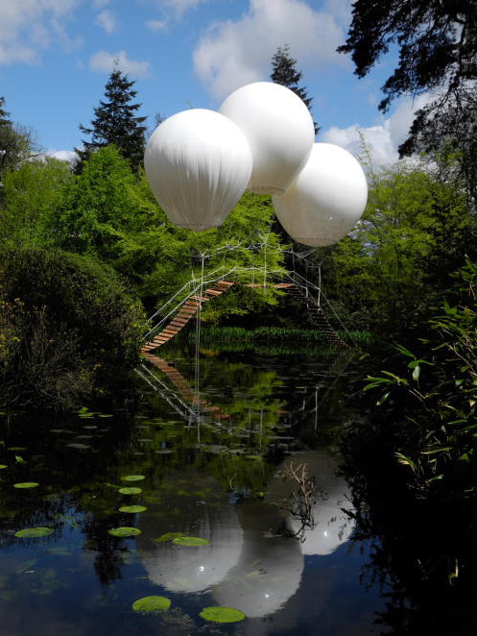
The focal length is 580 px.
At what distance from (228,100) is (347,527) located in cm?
373

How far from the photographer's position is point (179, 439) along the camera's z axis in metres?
6.65

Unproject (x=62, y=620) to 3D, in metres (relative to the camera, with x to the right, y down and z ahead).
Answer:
(-0.82, 1.41, 2.74)

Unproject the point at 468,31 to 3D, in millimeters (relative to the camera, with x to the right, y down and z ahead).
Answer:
(3398, -4227, 8618)

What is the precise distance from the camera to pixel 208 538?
3790 mm

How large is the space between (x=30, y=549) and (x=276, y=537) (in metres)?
1.55

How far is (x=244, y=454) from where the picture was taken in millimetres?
6007

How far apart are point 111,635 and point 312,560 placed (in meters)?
1.39

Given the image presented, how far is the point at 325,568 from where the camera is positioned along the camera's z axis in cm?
348

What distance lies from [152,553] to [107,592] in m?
0.53

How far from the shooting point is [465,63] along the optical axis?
356 inches

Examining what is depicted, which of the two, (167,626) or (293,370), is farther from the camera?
(293,370)

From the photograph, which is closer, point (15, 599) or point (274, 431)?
point (15, 599)

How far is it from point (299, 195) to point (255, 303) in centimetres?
2304

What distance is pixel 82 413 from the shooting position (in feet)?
26.1

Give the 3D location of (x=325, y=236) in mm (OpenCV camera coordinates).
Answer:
(870, -808, 5816)

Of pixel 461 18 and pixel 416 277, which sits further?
pixel 416 277

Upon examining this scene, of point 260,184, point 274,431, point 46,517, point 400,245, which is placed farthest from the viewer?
point 400,245

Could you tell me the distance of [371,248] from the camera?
82.6ft

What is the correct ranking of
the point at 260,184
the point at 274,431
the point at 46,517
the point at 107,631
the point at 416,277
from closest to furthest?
1. the point at 107,631
2. the point at 46,517
3. the point at 260,184
4. the point at 274,431
5. the point at 416,277

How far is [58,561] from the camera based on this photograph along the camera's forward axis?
339 centimetres

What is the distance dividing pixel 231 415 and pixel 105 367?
2195 millimetres

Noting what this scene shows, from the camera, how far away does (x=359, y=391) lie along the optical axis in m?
6.04
